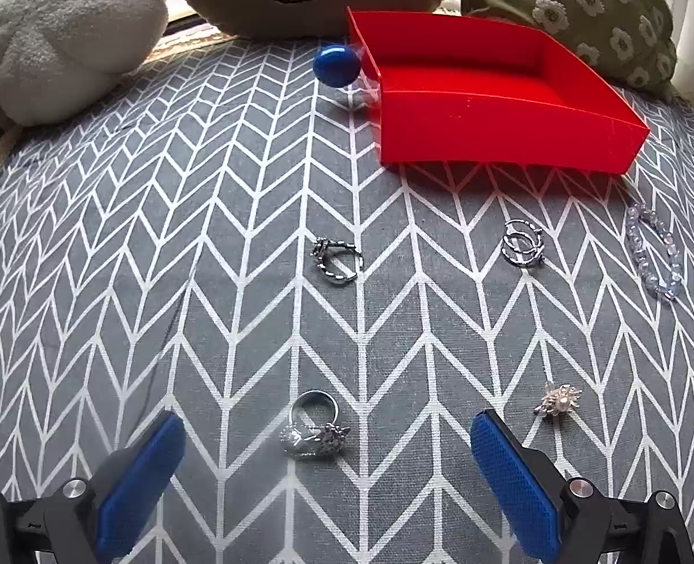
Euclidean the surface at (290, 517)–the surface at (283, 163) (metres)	0.195
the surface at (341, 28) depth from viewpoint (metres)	0.334
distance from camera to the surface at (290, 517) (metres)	0.110
